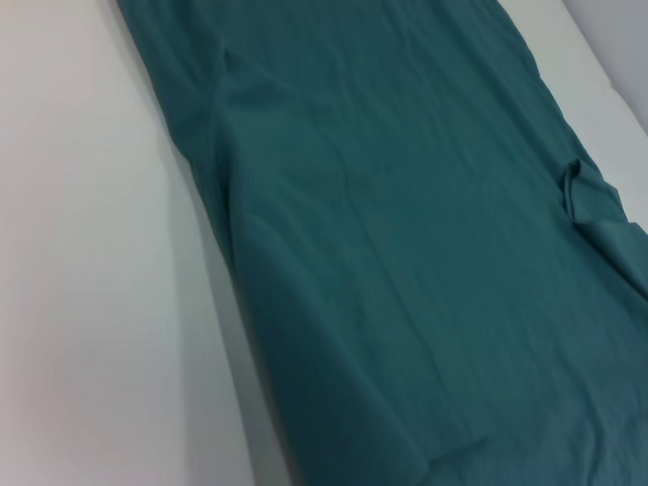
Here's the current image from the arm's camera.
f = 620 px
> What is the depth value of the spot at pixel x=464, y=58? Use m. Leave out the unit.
0.539
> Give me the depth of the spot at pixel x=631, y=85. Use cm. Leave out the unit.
91.9
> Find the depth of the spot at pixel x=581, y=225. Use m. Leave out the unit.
0.513
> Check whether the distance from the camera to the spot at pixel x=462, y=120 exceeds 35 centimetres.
yes
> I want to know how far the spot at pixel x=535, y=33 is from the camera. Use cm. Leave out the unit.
75.7
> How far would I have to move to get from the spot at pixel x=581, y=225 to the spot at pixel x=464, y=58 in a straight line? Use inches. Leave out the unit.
6.8
